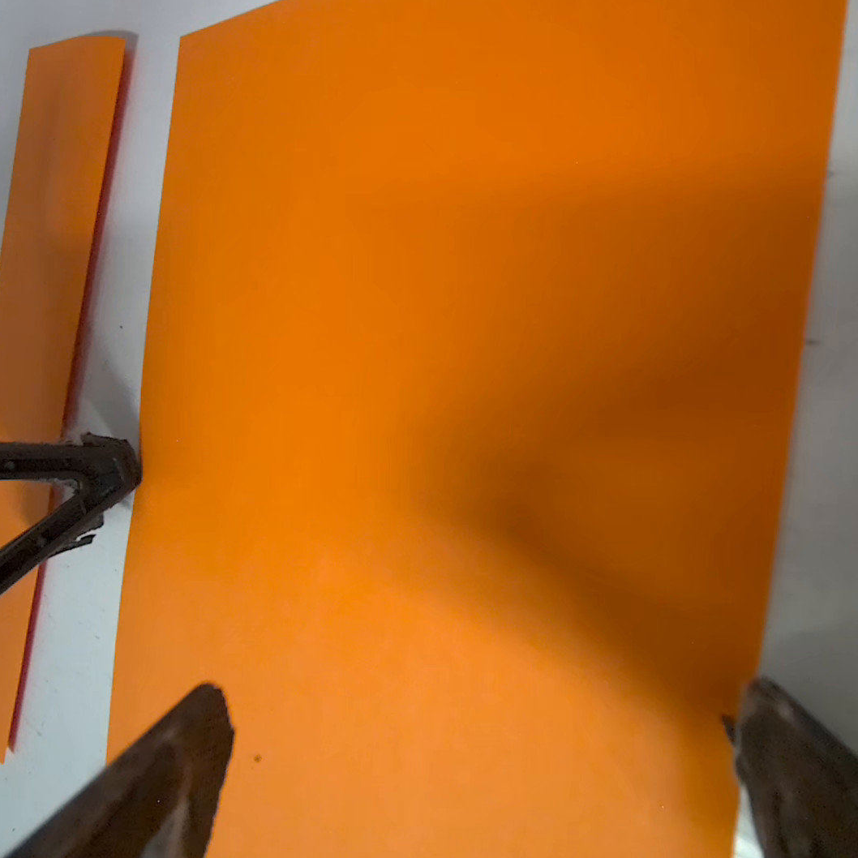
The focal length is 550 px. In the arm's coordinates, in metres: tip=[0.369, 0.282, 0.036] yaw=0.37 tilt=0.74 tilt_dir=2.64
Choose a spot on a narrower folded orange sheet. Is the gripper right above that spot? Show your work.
Narrower folded orange sheet: at (51, 256)
Where the gripper would land: (541, 662)
Error right in the picture ~ -0.236 m
Error up in the picture ~ 0.119 m
Picture right, in the arm's axes = (cos(yaw), sin(yaw)) = (cos(0.37), sin(0.37)) = (0.932, 0.362)
Picture up, in the arm's axes = (-sin(yaw), cos(yaw)) = (-0.362, 0.932)
Move = error right * picture right + error up * picture up = -0.236 * (0.932, 0.362) + 0.119 * (-0.362, 0.932) = (-0.263, 0.025) m
New position = tip + move = (0.369, 0.282) + (-0.263, 0.025) = (0.106, 0.307) m
Distance to move = sqrt((-0.263)**2 + 0.025**2) = 0.264 m
Lined up (within 0.02 m)? 0.264 >= 0.02, so no
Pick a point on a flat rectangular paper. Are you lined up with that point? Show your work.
Flat rectangular paper: at (456, 341)
Where the gripper would land: (541, 662)
Error right in the picture ~ -0.021 m
Error up in the picture ~ 0.066 m
Picture right, in the arm's axes = (cos(yaw), sin(yaw)) = (cos(0.37), sin(0.37)) = (0.932, 0.362)
Picture up, in the arm's axes = (-sin(yaw), cos(yaw)) = (-0.362, 0.932)
Move = error right * picture right + error up * picture up = -0.021 * (0.932, 0.362) + 0.066 * (-0.362, 0.932) = (-0.043, 0.054) m
New position = tip + move = (0.369, 0.282) + (-0.043, 0.054) = (0.326, 0.336) m
Distance to move = sqrt((-0.043)**2 + 0.054**2) = 0.069 m
Lined up (within 0.02 m)? 0.069 >= 0.02, so no
